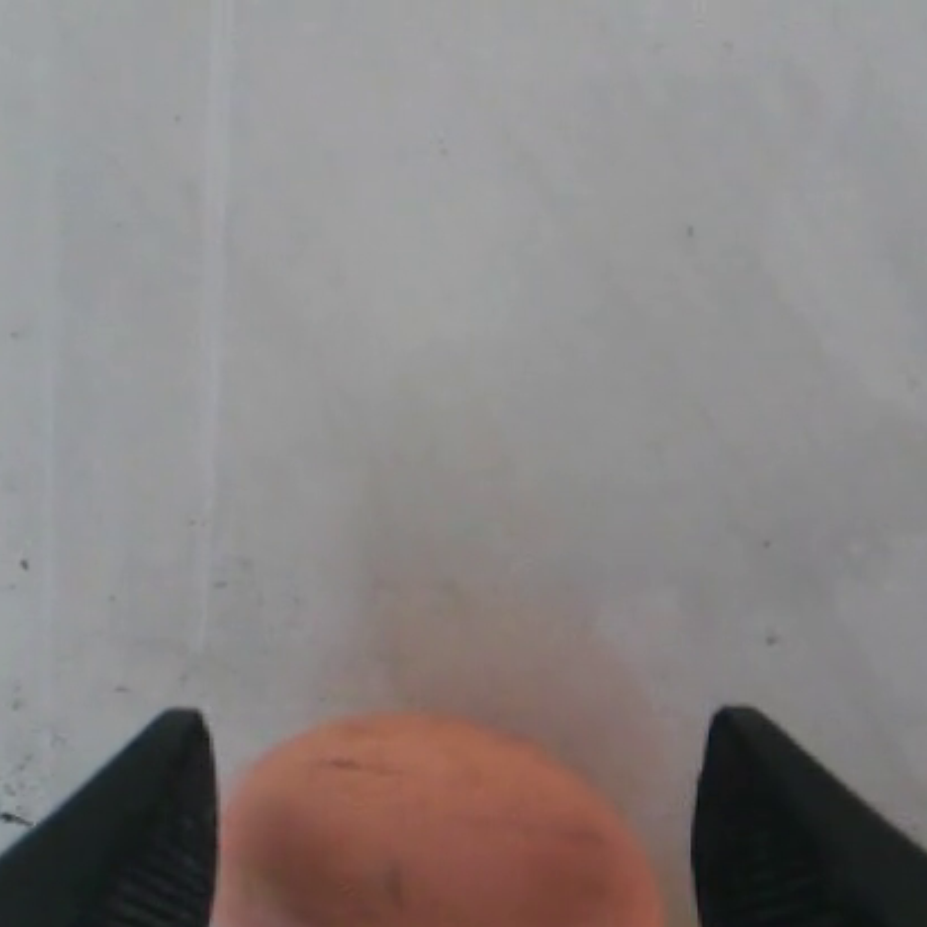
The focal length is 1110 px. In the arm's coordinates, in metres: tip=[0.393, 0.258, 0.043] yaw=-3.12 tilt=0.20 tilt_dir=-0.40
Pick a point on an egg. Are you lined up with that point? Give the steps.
Egg: pixel (433, 889)
Spot straight below the gripper: (474, 736)
Error right in the picture ≈ -0.002 m
Error up in the picture ≈ -0.012 m
Picture right, in the arm's axes = (cos(yaw), sin(yaw)) = (cos(-3.12), sin(-3.12)) = (-1.000, -0.022)
Picture up, in the arm's axes = (-sin(yaw), cos(yaw)) = (0.022, -1.000)
Move = error right × picture right + error up × picture up = -0.002 × (-1.000, -0.022) + (-0.012) × (0.022, -1.000) = (0.002, 0.012) m
New position = tip + move = (0.393, 0.258) + (0.002, 0.012) = (0.395, 0.270) m
Length of the move = √(0.002² + 0.012²) = 0.012 m
Lined up (within 0.02 m)? 0.012 < 0.02, so yes
